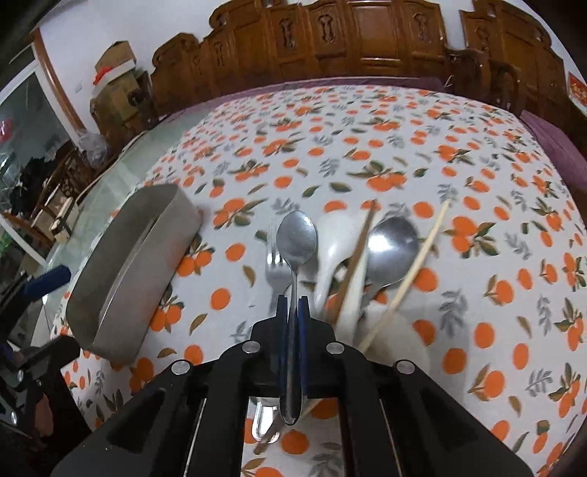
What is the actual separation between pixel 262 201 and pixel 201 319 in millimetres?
141

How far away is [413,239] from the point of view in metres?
0.140

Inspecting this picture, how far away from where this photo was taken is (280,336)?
0.088 metres

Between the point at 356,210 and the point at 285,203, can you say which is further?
the point at 285,203

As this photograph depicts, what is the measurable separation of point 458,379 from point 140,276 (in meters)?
0.275

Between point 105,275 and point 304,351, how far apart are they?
0.299 m

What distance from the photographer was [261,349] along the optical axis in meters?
0.078

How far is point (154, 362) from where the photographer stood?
164 mm

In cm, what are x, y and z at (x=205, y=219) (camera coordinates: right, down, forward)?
(-10.5, -3.5, 25.8)

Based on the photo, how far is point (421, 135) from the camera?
0.259 meters

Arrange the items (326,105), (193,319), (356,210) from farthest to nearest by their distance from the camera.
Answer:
(326,105) > (356,210) > (193,319)

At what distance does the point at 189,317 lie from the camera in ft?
0.607

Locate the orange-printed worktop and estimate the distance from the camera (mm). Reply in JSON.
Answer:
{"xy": [477, 257], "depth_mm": 146}

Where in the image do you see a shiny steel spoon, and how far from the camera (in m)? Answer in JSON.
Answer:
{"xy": [296, 240], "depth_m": 0.155}

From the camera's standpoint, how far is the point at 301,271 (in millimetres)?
184

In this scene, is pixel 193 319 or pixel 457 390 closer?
pixel 457 390

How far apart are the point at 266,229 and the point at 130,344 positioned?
184 millimetres

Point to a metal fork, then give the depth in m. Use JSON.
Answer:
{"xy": [276, 270], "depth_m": 0.190}

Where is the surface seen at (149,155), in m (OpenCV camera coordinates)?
(-0.423, -0.275, 0.532)

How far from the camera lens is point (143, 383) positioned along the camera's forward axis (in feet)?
0.499
